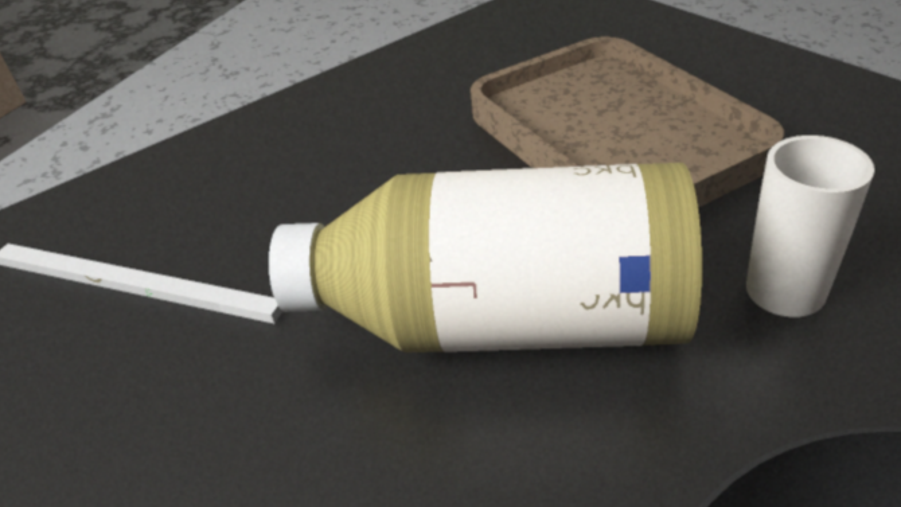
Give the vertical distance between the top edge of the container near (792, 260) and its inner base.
5.4 centimeters
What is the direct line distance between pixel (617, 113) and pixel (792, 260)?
14.6 centimeters
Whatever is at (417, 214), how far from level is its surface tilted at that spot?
19 deg
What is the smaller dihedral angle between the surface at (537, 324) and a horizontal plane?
88 deg
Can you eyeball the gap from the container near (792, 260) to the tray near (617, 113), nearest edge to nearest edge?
4.1 centimeters
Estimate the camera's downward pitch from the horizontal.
40 deg
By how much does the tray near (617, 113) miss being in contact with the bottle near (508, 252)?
2.1 centimeters
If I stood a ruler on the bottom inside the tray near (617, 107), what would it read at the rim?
0.9 centimeters
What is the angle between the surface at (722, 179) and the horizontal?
89 deg
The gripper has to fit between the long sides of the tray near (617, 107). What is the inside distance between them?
8.7 centimeters
